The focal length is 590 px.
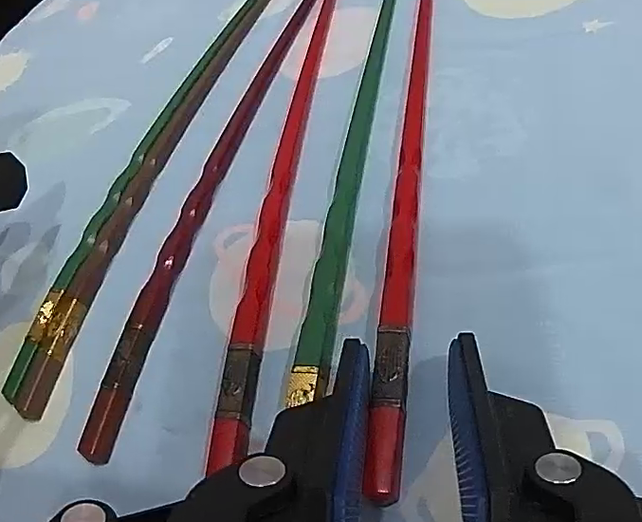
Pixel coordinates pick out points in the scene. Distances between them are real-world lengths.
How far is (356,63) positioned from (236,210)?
7.5cm

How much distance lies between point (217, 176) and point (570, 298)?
0.12 meters

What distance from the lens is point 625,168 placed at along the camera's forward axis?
146 millimetres

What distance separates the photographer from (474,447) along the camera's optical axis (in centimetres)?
8.5

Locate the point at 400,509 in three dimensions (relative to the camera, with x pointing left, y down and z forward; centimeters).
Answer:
(-1.5, 5.2, 11.5)

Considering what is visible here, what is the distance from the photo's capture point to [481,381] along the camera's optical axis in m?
0.10

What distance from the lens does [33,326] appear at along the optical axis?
0.18 m

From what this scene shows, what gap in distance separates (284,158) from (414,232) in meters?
0.05

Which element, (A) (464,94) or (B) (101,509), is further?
(A) (464,94)

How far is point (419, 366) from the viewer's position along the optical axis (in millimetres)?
133

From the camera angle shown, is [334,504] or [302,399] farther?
[302,399]

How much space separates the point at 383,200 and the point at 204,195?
6.0 cm

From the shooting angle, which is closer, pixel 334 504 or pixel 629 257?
pixel 334 504

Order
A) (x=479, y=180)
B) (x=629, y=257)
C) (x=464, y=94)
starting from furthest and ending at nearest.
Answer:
(x=464, y=94) → (x=479, y=180) → (x=629, y=257)

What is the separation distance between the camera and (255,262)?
0.537 ft

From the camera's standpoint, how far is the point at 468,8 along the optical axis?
0.21 m

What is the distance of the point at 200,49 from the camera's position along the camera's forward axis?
25.5 cm

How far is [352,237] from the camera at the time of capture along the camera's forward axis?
16.1cm

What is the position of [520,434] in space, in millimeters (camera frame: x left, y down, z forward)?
(-30, 28, 86)

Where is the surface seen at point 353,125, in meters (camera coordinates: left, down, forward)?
(-0.010, -0.044, 0.187)

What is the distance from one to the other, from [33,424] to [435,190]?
13.8 centimetres

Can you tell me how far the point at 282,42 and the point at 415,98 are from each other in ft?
0.24

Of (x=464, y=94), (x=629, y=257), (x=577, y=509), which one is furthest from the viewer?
(x=464, y=94)
